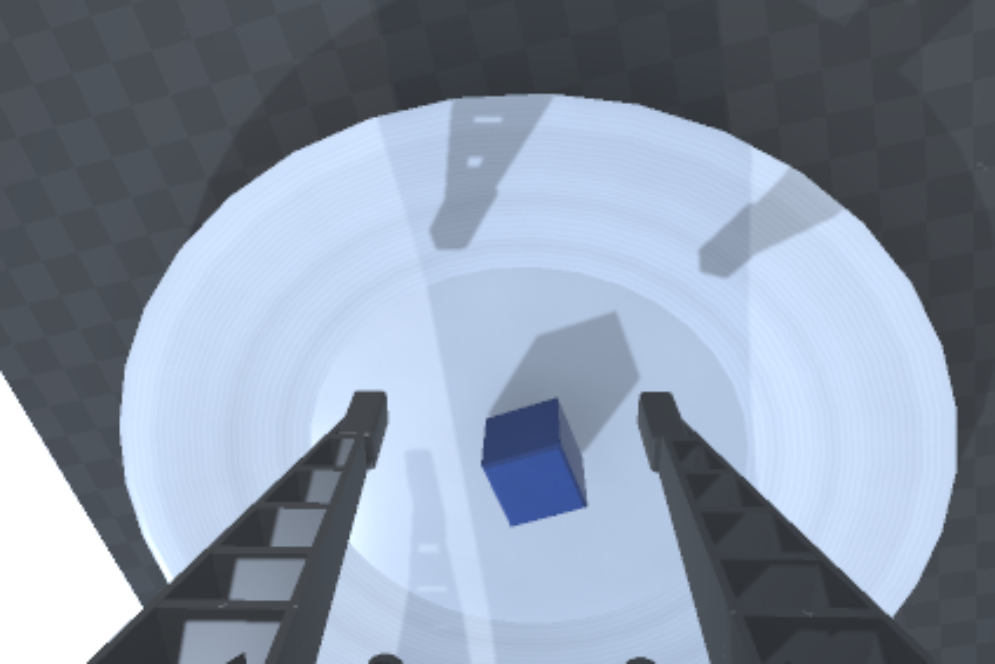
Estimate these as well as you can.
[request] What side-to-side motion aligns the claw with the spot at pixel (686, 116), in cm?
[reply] Right by 4.7 cm.
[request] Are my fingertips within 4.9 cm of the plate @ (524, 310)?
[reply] Yes.
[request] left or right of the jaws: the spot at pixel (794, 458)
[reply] Right.
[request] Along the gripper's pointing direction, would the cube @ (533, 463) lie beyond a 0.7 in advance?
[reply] No.
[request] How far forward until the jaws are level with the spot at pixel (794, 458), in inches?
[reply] 1.0 in.
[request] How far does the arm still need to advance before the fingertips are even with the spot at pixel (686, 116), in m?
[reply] 0.034 m.
